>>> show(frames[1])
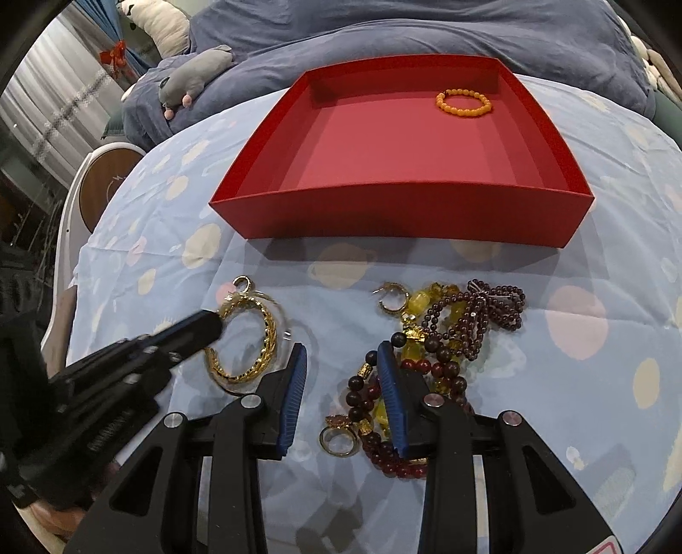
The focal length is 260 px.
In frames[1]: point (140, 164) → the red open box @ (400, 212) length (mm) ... 718
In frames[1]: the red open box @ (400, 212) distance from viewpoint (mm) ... 141
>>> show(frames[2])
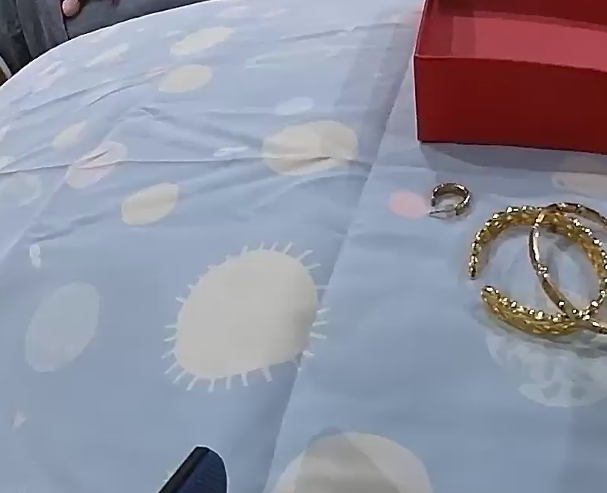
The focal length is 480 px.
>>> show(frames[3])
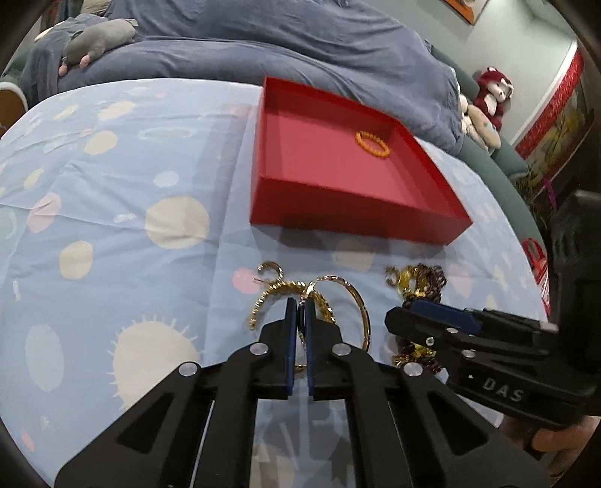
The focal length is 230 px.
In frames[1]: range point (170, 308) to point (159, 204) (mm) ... 207
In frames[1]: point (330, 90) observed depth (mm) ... 271
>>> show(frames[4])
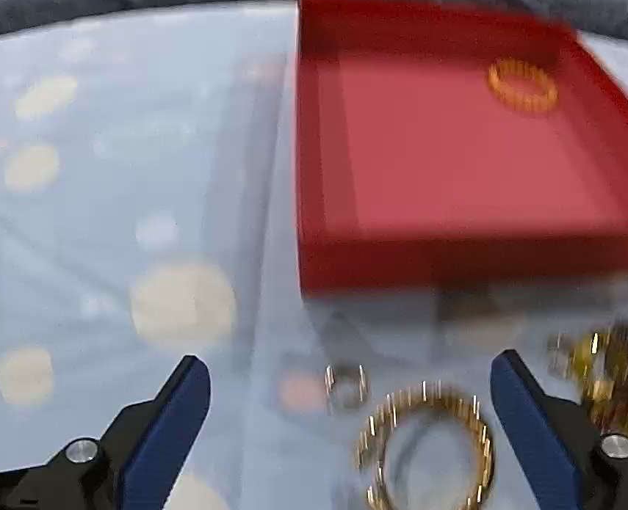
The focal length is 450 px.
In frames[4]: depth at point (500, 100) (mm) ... 318
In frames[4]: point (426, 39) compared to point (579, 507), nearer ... point (579, 507)
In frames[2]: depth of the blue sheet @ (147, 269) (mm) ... 213
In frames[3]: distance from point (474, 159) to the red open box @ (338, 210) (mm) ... 1282
